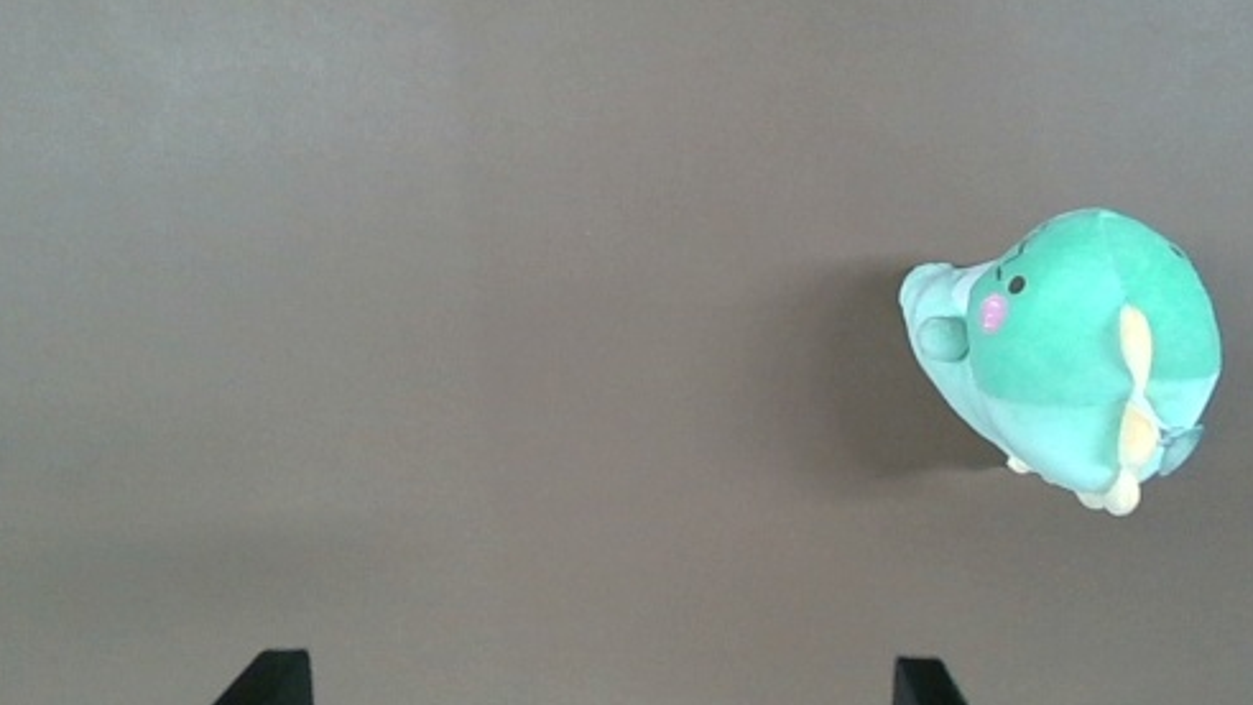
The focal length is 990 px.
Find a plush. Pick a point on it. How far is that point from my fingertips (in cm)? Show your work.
Where the fingertips would meet: at (612, 680), depth ~ 16.4 cm
Plush: at (1075, 343), depth ~ 40.6 cm
Ahead = object depth - fingertip depth = 40.6 - 16.4 = 24.2 cm
Right of the fingertips ~ 17.5 cm
Down from the fingertips ~ -5.0 cm
Straight-line distance = sqrt(ahead**2 + right**2 + down**2) = sqrt(24.2**2 + 17.5**2 + (-5.0)**2) = 30.3 cm
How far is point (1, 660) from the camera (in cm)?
63.2
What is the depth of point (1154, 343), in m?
0.397
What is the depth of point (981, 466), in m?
0.595
